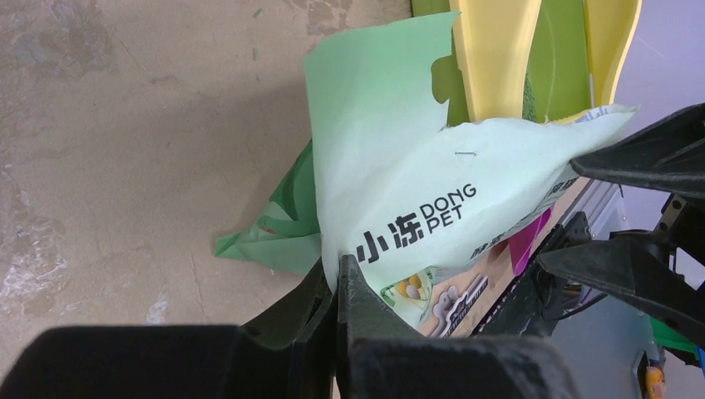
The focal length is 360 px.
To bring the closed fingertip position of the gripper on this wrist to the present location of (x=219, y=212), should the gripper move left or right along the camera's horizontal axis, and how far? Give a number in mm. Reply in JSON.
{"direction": "left", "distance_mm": 97}

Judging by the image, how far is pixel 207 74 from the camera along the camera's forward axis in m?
0.266

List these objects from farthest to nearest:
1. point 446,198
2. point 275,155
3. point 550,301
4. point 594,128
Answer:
point 550,301, point 275,155, point 594,128, point 446,198

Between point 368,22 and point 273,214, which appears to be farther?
point 368,22

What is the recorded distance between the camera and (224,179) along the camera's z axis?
0.272 metres

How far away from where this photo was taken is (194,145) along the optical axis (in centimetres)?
26.0

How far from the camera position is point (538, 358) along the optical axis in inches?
1.24

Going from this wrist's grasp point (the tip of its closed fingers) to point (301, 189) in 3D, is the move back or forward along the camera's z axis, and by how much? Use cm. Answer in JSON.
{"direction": "forward", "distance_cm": 10.1}

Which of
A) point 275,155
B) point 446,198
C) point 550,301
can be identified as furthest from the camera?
point 550,301

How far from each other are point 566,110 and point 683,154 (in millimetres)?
364

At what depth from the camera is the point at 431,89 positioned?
0.519ft

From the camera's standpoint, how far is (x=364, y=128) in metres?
0.144

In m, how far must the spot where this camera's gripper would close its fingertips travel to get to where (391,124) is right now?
0.062

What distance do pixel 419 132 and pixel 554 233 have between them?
526mm

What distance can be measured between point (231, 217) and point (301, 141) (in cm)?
8.9

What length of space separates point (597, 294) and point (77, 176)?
0.773m

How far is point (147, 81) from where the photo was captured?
0.795ft

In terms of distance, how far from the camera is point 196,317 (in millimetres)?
258

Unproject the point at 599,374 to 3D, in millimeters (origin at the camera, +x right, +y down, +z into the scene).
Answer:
(456, 323, 666)

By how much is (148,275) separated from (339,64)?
19.8 cm

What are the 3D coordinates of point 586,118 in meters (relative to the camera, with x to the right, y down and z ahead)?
(0.134, -0.050, 0.208)

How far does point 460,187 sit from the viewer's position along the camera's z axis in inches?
6.67

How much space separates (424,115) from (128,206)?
20.1 cm

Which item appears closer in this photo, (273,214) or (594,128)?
(594,128)

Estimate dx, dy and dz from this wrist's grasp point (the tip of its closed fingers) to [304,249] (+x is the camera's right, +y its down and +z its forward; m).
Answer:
(-0.027, 0.006, 0.089)

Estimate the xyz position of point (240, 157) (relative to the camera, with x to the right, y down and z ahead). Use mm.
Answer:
(-92, -35, 280)

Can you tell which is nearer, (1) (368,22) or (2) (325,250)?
(2) (325,250)
